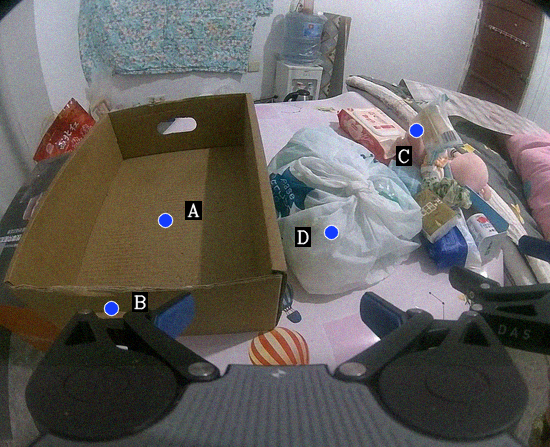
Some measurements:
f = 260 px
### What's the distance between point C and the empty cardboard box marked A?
~49.3 cm

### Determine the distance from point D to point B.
~22.6 cm

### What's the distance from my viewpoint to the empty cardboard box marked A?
~36.2 cm

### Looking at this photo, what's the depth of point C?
~43.5 cm

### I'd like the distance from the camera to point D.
~26.9 cm

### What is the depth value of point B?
~18.0 cm

